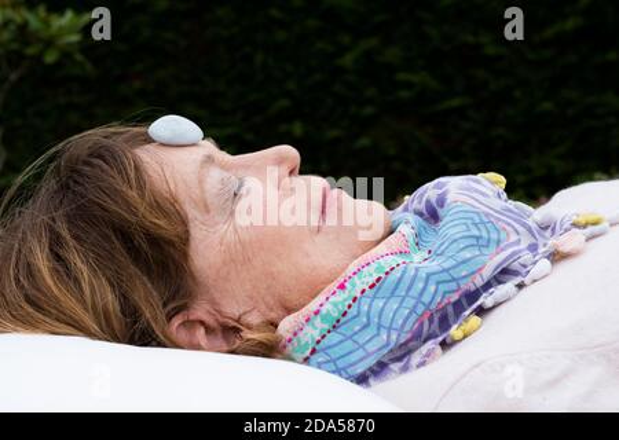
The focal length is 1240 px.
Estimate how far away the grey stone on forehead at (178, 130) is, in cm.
84.6
